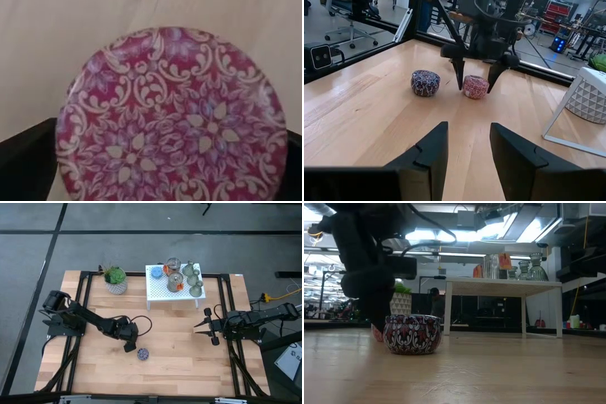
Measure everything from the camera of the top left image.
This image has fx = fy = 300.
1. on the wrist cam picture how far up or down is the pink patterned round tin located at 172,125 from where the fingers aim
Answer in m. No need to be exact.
up by 0.02 meters
